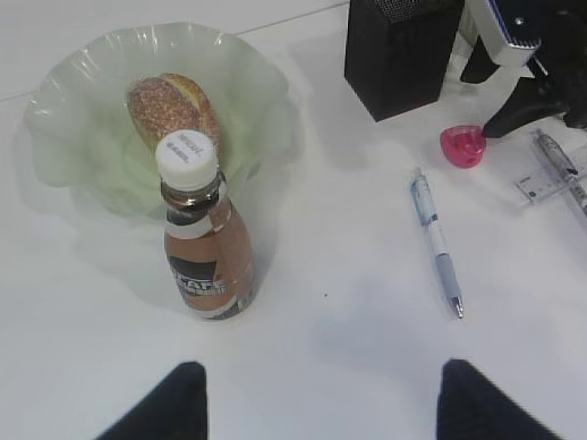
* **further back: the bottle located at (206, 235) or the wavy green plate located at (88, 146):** the wavy green plate
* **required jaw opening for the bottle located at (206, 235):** 46 millimetres
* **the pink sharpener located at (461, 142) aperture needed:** 38 millimetres
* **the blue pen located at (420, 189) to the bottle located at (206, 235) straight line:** 220 millimetres
